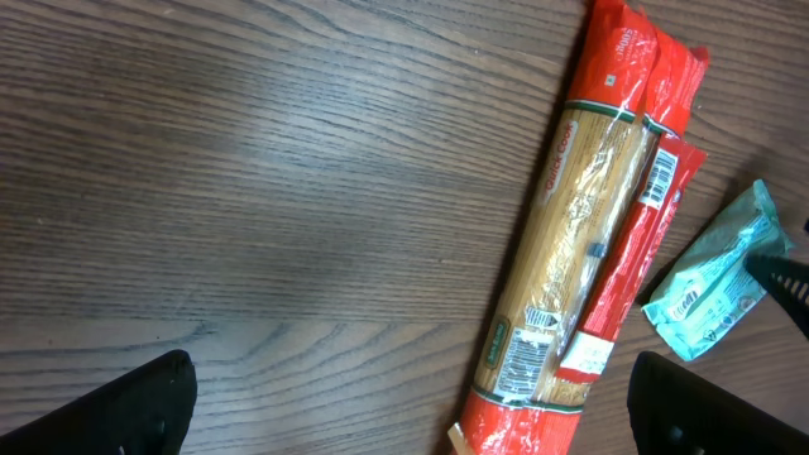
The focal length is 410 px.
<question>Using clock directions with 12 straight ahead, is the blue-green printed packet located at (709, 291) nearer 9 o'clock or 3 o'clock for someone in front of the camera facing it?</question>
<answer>9 o'clock</answer>
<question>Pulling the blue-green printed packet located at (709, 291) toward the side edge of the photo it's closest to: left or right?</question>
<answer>Right</answer>
